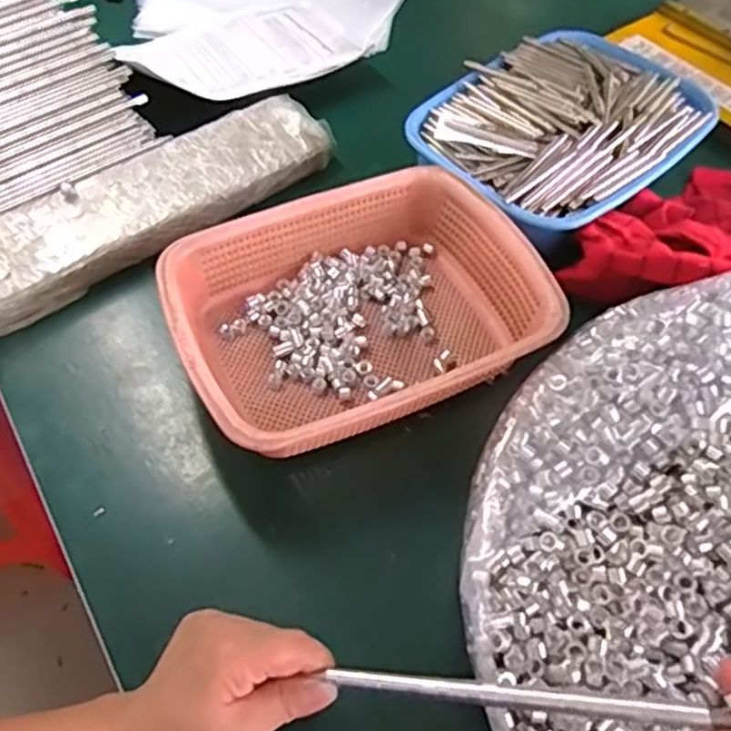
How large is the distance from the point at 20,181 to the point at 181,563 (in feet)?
1.337

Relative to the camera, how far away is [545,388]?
1.714ft

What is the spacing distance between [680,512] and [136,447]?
0.385 metres

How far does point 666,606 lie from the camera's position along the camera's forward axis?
450 mm

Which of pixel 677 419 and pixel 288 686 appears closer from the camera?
pixel 288 686

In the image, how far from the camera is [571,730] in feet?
1.427

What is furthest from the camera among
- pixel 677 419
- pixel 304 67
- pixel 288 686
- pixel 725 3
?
pixel 725 3

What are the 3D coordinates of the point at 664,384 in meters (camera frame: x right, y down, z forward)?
(0.197, 0.011, 0.492)

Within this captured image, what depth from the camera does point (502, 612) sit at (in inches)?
17.81

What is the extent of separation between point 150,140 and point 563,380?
475mm

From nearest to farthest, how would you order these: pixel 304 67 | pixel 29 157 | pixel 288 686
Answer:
pixel 288 686, pixel 29 157, pixel 304 67

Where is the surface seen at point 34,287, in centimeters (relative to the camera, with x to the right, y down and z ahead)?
(-28.9, -6.8, 58.7)

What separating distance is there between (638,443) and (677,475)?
0.094ft

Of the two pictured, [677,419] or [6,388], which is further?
[6,388]

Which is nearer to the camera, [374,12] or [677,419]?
[677,419]

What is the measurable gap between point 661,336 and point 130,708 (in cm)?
42.2

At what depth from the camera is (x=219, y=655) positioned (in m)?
0.401

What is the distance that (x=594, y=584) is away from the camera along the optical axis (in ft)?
1.519

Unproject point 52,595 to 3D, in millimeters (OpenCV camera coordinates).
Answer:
(-523, 382, 1155)

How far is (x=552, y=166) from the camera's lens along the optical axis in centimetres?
64.5

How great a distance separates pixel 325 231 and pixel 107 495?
0.969ft

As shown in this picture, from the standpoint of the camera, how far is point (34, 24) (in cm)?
71.7

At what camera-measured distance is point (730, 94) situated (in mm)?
795
